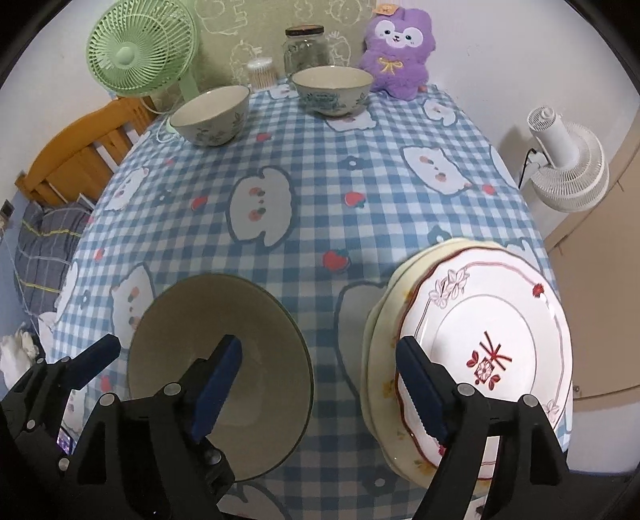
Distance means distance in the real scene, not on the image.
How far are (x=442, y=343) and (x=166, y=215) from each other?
33.1 centimetres

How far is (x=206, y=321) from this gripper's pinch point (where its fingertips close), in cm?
7.1

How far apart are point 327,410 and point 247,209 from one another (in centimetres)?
21.4

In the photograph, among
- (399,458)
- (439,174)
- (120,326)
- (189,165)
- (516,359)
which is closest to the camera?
(399,458)

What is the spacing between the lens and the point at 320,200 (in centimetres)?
25.7

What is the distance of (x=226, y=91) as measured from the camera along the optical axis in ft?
0.967

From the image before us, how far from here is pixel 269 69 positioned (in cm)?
35.6

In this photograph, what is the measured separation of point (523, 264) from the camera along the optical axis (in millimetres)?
157

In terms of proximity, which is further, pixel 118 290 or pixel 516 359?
pixel 118 290

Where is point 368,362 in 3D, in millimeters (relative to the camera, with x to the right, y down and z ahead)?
(32, 56, 149)

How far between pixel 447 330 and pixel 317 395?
112mm

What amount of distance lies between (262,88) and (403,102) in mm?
283

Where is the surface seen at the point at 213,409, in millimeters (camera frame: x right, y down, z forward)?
(-40, 51, 77)

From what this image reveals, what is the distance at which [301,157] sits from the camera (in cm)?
29.2

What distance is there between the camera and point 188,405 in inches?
2.64

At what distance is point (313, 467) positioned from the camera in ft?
0.493

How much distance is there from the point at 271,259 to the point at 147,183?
0.896 feet

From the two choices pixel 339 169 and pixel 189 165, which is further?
pixel 189 165

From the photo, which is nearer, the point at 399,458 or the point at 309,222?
the point at 399,458

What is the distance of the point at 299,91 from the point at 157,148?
286mm

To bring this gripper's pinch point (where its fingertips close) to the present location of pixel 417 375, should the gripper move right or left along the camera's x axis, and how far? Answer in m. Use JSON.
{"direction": "right", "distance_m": 0.037}

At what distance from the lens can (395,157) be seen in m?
0.286

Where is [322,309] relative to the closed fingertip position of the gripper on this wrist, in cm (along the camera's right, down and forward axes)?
(0.2, -0.7, 7.7)

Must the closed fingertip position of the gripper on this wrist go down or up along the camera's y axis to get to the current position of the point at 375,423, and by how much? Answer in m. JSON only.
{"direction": "down", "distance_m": 0.056}

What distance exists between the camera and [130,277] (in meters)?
0.231

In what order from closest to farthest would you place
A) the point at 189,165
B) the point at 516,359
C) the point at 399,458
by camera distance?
the point at 399,458 → the point at 516,359 → the point at 189,165

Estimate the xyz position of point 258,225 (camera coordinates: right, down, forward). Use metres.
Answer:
(-0.062, -0.051, 0.248)
